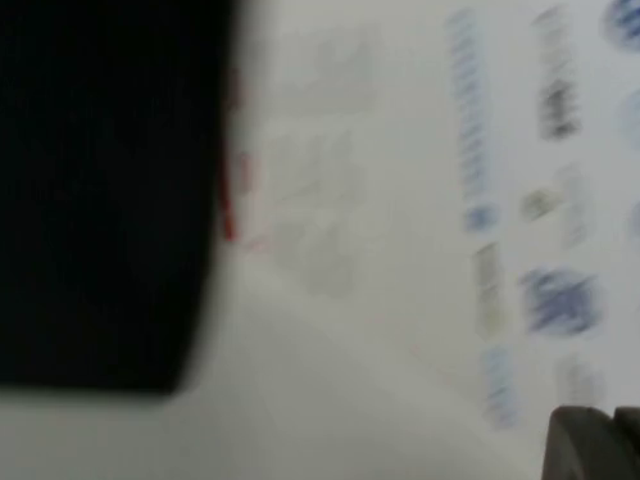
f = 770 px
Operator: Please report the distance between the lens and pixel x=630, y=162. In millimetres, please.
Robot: around 217 millimetres
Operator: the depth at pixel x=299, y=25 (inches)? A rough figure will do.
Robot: around 11 inches
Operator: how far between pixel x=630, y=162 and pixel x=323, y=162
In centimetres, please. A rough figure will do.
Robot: around 10 centimetres
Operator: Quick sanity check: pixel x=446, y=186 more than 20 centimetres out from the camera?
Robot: yes
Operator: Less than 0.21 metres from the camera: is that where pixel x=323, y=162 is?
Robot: no
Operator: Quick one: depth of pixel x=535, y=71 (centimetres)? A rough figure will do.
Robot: around 23 centimetres
